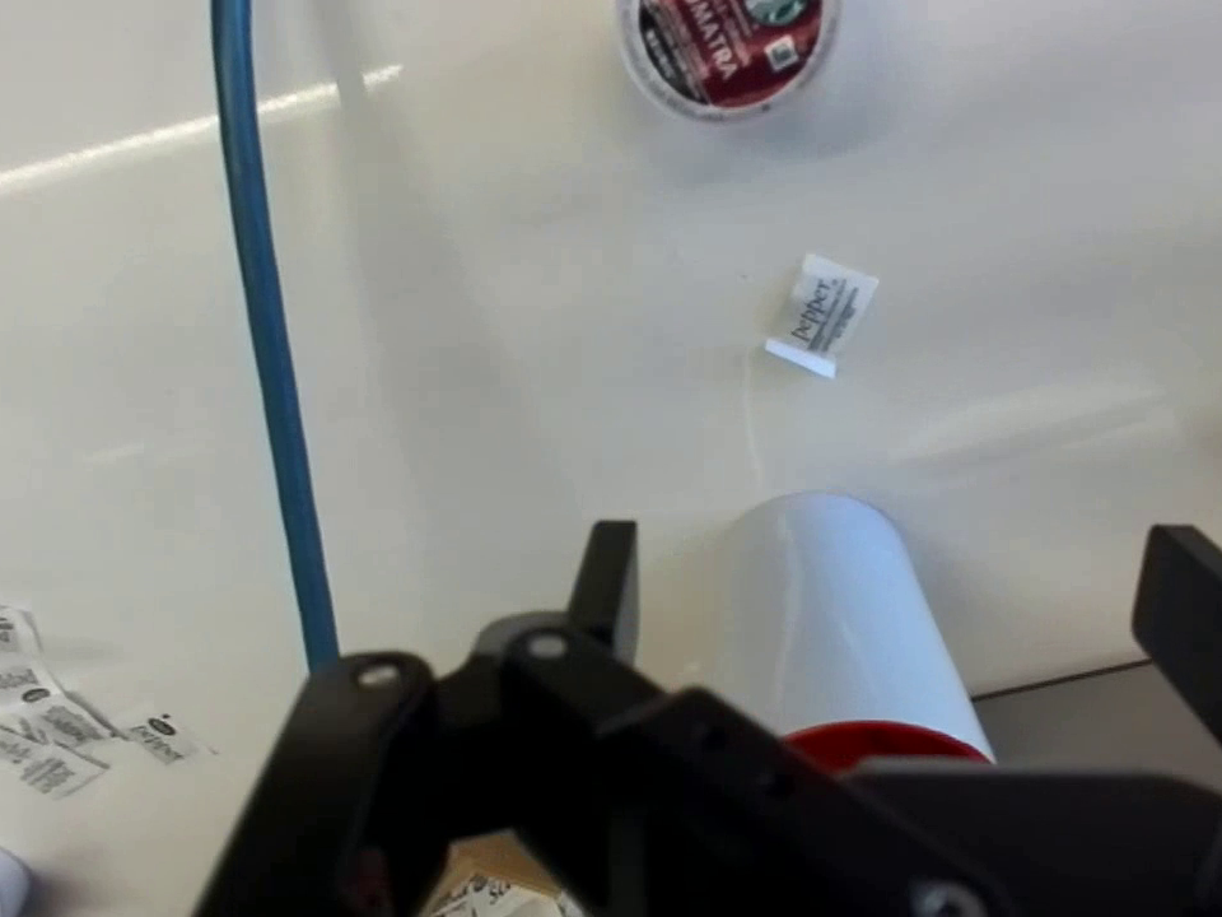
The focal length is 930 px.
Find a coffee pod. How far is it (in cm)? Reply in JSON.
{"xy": [728, 43], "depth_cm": 20.8}
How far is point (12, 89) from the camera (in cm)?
25.6
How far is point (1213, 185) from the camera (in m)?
0.276
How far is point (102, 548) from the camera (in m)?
0.350
